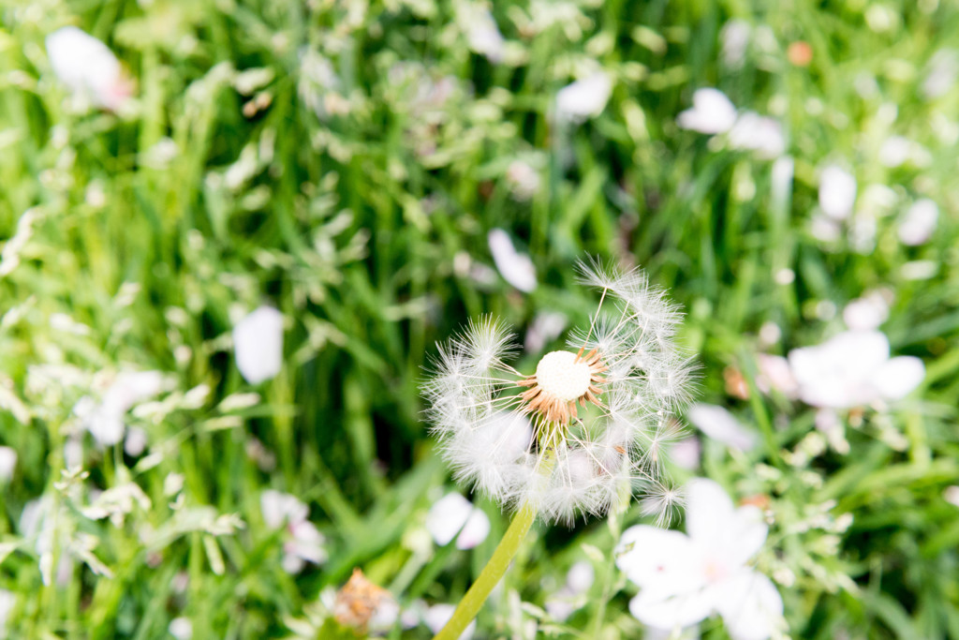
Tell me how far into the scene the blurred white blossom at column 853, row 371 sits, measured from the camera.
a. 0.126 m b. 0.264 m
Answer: b. 0.264 m
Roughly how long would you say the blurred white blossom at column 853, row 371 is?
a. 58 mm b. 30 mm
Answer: b. 30 mm
